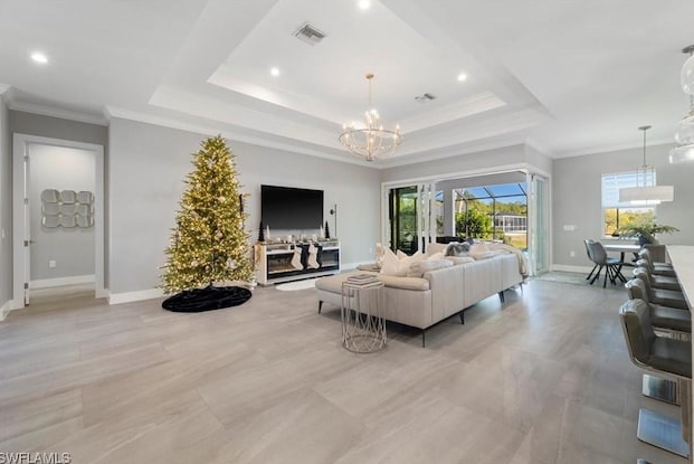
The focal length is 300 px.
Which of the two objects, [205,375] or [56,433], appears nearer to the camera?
[56,433]

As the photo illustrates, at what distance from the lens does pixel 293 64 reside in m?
4.18

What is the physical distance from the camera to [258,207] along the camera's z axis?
6244mm

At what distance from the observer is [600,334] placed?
3199 mm

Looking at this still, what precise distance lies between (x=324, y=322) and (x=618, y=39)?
4.31 meters

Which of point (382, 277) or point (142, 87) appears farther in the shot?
point (142, 87)

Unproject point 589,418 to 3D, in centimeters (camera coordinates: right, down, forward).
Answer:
(151, 116, 184)

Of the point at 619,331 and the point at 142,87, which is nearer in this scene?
the point at 619,331

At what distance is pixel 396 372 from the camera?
245 cm

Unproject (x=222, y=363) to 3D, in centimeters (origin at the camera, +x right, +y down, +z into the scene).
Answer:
(-108, 116, 265)

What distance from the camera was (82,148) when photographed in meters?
4.99

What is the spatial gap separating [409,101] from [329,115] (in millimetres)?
1553

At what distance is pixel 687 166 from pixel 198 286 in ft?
30.5

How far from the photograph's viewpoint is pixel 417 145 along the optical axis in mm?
7107

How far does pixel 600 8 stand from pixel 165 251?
5810 mm

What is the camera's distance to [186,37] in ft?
9.86

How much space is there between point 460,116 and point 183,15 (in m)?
4.62

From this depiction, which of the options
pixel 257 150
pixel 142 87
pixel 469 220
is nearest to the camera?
pixel 142 87

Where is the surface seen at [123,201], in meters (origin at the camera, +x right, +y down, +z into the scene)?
(-3.46, -0.46, 4.72)

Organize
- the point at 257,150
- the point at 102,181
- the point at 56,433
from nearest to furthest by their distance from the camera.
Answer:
the point at 56,433, the point at 102,181, the point at 257,150

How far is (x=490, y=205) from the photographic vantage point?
963cm

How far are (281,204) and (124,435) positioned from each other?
5055 mm

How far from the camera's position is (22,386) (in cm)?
231
